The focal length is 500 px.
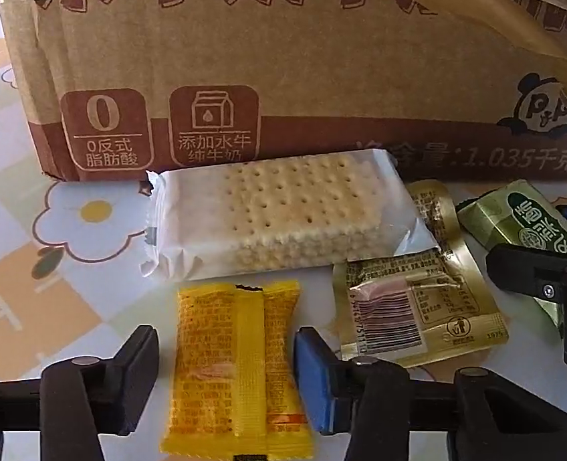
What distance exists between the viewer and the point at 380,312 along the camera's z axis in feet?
0.576

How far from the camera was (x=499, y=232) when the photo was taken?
19.6 cm

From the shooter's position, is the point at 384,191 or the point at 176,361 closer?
the point at 176,361

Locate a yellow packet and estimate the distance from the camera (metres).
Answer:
(237, 371), 0.152 metres

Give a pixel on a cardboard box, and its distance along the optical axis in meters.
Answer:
[300,50], 0.177 meters

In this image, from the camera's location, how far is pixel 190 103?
18.9cm

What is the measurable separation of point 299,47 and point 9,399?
149 millimetres

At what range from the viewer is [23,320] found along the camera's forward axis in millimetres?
167

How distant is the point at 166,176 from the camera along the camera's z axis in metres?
0.199

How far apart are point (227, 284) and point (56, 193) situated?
98 mm

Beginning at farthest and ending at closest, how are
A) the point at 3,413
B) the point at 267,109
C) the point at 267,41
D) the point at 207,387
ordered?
the point at 267,109
the point at 267,41
the point at 207,387
the point at 3,413

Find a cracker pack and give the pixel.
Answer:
[280,213]

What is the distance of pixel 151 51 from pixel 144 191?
0.070 metres

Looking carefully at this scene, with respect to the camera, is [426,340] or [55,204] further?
[55,204]

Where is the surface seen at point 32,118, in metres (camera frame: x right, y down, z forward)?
(-0.103, -0.046, 0.184)

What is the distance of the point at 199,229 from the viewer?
0.178 metres

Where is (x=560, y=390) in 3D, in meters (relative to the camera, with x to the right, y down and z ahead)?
(0.108, 0.061, 0.165)

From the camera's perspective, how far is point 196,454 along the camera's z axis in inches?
5.50

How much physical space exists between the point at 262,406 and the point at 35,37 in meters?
0.150

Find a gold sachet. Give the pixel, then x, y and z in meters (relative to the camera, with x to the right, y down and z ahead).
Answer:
(421,304), at (0.050, 0.026, 0.176)

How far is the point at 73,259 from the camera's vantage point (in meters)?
0.189
